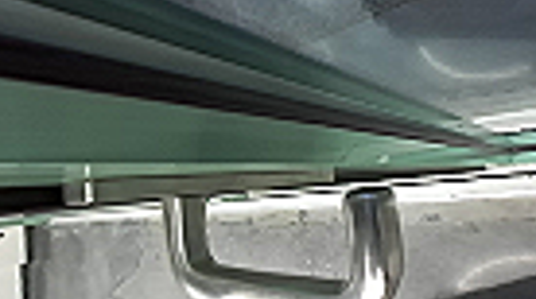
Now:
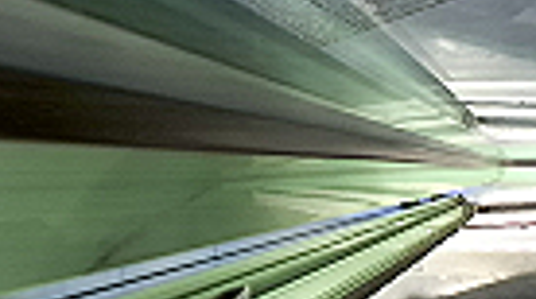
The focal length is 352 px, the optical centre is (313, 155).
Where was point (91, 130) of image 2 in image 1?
on the gripper
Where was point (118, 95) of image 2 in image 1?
on the gripper
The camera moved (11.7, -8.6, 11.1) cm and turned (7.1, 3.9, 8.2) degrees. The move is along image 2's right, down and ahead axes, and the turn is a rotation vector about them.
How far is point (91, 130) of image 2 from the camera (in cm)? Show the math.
Match in image 1: it moves with the camera, so can't triangulate
Estimated depth ≈ 10.0 cm
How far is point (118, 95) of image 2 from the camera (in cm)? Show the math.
Match in image 1: it moves with the camera, so can't triangulate
Estimated depth ≈ 10.6 cm
